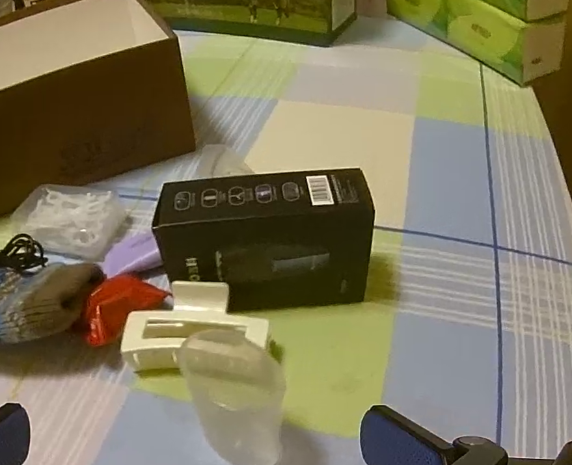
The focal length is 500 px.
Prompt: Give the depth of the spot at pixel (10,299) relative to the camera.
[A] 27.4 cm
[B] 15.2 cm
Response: A

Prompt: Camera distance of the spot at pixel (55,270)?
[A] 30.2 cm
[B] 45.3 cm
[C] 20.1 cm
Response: A

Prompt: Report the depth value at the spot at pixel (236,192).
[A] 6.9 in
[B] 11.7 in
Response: B

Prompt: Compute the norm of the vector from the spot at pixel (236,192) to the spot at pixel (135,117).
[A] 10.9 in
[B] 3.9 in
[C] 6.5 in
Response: C

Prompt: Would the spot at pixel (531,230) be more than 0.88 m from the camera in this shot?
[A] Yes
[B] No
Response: B

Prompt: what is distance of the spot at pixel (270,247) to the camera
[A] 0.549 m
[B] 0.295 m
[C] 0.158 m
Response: B

